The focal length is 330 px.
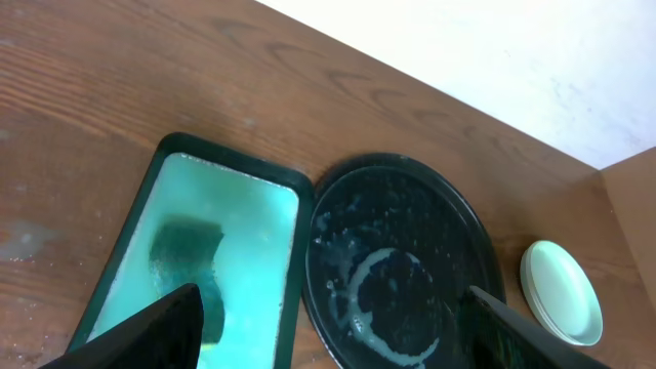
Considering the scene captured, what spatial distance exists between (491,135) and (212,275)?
0.660m

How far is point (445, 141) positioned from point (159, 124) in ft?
1.660

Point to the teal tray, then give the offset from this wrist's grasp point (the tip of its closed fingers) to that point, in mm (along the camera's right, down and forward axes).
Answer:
[246,214], offset (-100, 2, 310)

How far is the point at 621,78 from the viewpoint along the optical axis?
2.197 ft

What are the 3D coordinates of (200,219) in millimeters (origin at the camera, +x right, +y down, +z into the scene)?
(-147, 40, 377)

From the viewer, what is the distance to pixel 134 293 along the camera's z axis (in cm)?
32.0

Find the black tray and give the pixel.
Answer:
[431, 236]

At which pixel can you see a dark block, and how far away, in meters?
(187,246), 0.359 meters

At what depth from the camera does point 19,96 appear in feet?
1.144

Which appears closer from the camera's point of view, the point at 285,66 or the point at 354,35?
the point at 285,66

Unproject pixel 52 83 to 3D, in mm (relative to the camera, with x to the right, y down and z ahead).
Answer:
(-310, -114, 369)

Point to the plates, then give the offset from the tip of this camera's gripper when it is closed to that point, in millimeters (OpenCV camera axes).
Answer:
(561,292), offset (429, 165, 513)

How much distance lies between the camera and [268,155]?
45.8 centimetres

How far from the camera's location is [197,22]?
19.59 inches

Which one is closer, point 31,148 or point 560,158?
point 31,148

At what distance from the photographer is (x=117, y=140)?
37.5 cm

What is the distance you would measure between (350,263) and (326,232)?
52 millimetres

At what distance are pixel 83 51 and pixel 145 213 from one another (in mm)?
223

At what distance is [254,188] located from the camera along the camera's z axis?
0.424 m

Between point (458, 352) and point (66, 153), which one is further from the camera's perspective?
point (458, 352)

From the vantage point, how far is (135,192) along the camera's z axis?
1.188 feet
